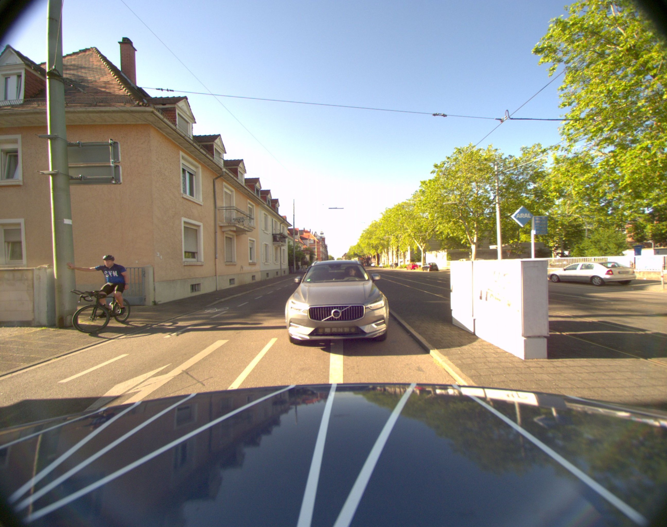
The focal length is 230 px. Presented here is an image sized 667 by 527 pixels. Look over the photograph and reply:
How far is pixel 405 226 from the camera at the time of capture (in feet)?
144

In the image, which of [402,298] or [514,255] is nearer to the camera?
[402,298]

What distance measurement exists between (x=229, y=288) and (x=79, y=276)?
9671mm

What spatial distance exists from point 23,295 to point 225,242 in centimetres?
1003

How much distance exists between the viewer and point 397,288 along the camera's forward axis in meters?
13.7

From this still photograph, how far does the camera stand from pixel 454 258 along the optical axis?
143ft

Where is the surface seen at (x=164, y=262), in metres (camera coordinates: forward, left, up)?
(9.90, 7.21, 0.16)

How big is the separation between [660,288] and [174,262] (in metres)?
23.1

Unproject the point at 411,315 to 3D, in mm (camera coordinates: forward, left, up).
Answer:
(6874, -2239, -1434)

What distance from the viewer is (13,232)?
9438 millimetres

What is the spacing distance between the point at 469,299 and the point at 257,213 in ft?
66.9

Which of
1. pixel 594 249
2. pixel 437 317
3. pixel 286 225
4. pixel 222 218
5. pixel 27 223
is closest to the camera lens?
pixel 437 317

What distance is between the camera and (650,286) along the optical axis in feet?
41.3

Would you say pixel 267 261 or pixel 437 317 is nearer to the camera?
pixel 437 317

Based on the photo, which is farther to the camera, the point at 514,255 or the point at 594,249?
the point at 514,255

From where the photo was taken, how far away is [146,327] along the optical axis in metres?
6.83

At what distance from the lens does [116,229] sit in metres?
9.20

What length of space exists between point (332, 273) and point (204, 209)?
422 inches

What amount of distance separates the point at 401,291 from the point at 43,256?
50.5 ft

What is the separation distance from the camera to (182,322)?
24.2 feet

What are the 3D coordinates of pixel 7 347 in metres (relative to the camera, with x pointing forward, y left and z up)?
(4.92, 6.88, -1.71)

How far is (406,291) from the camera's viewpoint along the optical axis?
12.1 meters

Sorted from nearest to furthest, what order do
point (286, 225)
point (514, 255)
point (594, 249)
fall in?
point (594, 249) < point (286, 225) < point (514, 255)
